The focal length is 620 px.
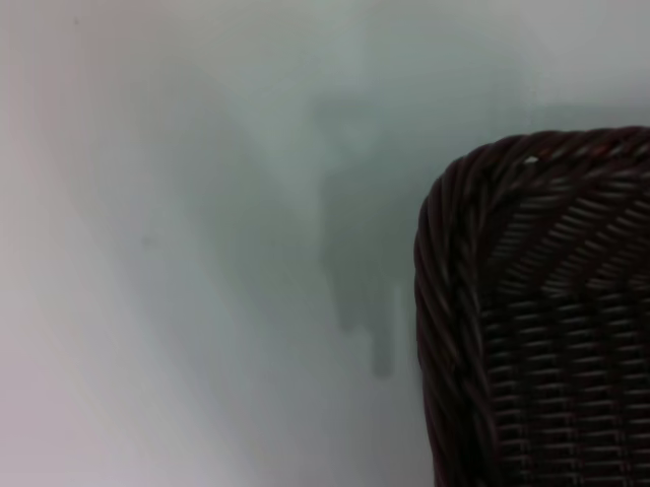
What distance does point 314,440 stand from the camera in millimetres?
288

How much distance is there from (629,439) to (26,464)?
26.8 cm

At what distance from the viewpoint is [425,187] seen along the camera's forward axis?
12.19 inches

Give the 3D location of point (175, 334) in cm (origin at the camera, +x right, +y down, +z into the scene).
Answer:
(-6.7, 4.2, 29.2)

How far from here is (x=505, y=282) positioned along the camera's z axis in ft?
0.957

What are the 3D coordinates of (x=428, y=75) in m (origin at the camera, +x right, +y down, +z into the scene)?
(0.057, -0.088, 0.320)

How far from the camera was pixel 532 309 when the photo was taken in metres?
0.293

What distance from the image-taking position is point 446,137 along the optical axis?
31.4cm

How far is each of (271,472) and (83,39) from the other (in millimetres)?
233

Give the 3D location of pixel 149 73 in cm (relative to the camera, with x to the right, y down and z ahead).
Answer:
(-8.5, -8.8, 31.6)

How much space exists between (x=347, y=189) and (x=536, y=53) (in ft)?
0.399

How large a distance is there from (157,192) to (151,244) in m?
0.026

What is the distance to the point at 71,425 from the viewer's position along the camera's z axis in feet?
0.924

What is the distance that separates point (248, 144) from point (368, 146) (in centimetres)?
6.0

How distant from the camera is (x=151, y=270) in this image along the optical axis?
29.8 cm

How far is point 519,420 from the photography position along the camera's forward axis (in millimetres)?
277

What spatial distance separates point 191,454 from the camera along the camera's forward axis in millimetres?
281
